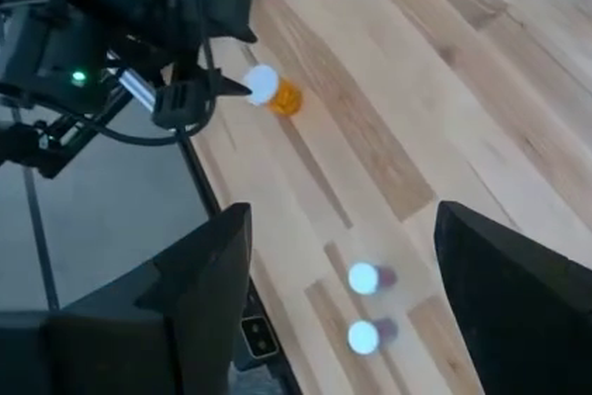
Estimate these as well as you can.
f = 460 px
For alignment with the white cap located at (262, 79), would you move the gripper left or right? Reply in plain English. -> Left, I think.
What's the depth of the white cap located at (262, 79) in this frame in cm? Reply in plain English. -> Its depth is about 51.2 cm.
